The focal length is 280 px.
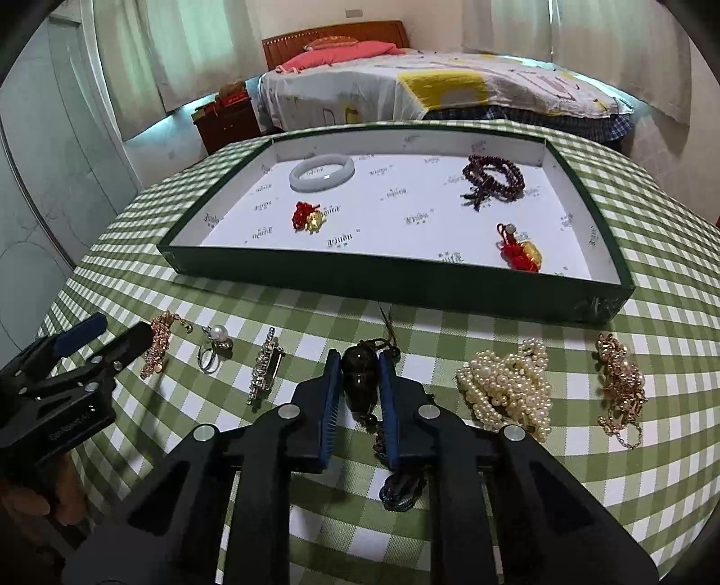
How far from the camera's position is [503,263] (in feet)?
0.520

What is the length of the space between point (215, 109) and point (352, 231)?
82.58 inches

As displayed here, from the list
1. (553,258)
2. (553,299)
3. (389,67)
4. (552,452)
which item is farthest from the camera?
(389,67)

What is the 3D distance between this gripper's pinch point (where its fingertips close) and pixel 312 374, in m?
0.026

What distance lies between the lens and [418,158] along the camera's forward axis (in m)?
0.265

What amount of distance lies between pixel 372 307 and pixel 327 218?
0.318ft

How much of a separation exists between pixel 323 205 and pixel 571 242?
205mm

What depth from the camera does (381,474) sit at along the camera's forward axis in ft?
0.320

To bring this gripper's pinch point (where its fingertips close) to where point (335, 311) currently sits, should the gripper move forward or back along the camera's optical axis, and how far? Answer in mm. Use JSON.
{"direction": "forward", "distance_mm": 28}

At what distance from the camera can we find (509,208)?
0.633 ft

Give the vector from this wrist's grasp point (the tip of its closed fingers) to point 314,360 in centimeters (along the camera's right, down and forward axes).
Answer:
(-2.5, 0.0, 1.0)

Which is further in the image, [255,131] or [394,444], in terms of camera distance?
[255,131]

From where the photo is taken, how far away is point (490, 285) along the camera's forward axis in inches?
4.76

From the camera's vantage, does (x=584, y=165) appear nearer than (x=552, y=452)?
No

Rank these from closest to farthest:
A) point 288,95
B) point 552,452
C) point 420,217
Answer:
point 552,452 < point 420,217 < point 288,95

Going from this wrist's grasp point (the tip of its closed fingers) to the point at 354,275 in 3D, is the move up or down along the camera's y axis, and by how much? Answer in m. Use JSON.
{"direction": "up", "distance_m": 0.044}

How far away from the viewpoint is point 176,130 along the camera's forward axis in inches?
65.50

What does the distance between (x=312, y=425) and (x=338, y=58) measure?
7.078ft

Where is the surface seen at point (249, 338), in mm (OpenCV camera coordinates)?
(-66, 29, 154)

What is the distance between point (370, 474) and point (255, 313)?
11.6 centimetres

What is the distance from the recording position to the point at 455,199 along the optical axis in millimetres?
209

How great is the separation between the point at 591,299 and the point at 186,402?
22.9 centimetres

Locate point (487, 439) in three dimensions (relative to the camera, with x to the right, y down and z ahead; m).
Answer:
(0.037, 0.043, 0.066)

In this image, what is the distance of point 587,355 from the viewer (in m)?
0.110

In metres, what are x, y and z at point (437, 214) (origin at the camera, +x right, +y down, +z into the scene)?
(0.058, -0.057, 0.199)

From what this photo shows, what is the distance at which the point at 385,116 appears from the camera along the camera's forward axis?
486 millimetres
